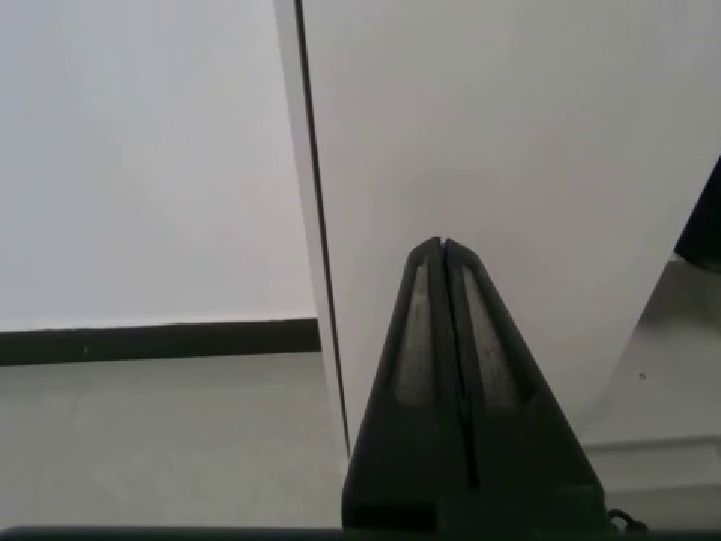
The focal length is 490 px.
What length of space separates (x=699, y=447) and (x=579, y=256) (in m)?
0.537

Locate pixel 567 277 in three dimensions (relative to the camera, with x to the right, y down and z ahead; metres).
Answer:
(0.162, 0.005, 0.374)

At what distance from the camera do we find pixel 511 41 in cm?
25.9

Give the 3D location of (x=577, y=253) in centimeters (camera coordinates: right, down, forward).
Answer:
(16.3, -1.3, 35.8)

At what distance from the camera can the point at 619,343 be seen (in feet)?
1.403

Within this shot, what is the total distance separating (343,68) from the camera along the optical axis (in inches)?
10.43

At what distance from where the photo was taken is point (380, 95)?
275mm

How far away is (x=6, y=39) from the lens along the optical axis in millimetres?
559

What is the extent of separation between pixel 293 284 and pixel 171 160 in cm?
25.0

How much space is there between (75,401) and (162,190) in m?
0.398

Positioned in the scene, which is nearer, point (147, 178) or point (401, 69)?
point (401, 69)

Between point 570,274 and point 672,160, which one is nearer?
point 672,160

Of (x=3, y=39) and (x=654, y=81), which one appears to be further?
(x=3, y=39)

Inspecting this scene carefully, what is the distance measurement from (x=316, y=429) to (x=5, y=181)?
53.2 centimetres

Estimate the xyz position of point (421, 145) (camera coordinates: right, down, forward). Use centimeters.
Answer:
(3.7, -7.6, 29.7)

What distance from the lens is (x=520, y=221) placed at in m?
0.337

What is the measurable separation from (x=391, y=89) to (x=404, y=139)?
0.101 feet

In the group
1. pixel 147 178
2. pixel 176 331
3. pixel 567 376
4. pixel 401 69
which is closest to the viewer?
pixel 401 69

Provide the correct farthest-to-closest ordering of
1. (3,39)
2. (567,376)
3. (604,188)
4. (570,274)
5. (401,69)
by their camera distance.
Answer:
1. (3,39)
2. (567,376)
3. (570,274)
4. (604,188)
5. (401,69)

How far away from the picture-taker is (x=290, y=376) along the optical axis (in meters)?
0.834

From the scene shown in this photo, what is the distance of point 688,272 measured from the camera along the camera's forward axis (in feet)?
2.390

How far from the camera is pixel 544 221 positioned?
0.338 meters

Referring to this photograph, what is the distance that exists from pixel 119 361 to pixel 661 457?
871 millimetres
